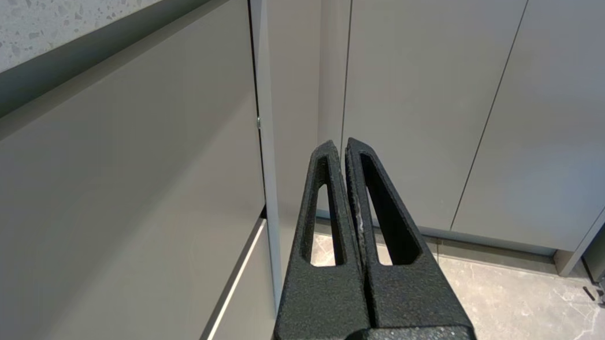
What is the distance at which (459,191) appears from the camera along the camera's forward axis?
94.7cm

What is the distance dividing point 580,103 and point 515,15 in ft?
0.770

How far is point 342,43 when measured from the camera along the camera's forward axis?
0.790 meters

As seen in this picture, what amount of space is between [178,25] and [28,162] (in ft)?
0.554

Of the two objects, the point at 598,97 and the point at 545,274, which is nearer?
the point at 598,97

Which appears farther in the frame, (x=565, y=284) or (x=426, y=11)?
(x=565, y=284)

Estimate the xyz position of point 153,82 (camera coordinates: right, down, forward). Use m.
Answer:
(-0.109, -0.064, 0.276)

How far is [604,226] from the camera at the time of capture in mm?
961

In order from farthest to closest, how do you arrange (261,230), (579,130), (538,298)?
(538,298)
(579,130)
(261,230)

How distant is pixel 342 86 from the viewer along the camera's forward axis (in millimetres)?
851

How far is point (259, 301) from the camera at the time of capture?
0.662 meters

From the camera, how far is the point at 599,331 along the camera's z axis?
90.6 cm

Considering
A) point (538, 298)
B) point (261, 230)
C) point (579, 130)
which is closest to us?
point (261, 230)

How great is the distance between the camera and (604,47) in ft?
2.208

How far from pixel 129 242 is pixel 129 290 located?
0.039 metres

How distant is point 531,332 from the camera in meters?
0.909

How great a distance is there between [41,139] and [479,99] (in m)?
0.800

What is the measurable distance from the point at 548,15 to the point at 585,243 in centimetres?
61.7

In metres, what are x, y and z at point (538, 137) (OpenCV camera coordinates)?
(0.515, -0.072, 0.808)

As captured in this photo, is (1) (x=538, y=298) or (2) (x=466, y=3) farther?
(1) (x=538, y=298)

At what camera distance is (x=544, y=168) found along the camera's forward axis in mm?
848

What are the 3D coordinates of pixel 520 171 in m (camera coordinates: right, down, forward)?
(0.511, 0.004, 0.869)

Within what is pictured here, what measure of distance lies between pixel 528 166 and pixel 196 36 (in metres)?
0.818
